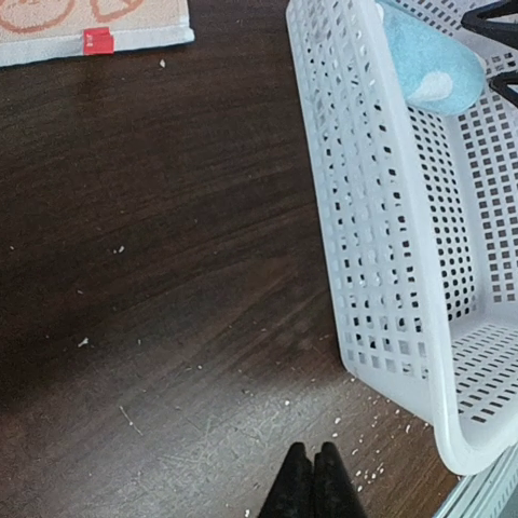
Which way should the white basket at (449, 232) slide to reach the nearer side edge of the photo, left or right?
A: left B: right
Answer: B
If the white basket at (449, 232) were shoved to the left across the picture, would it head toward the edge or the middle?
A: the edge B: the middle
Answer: B
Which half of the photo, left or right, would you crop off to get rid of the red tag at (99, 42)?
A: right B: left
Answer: B
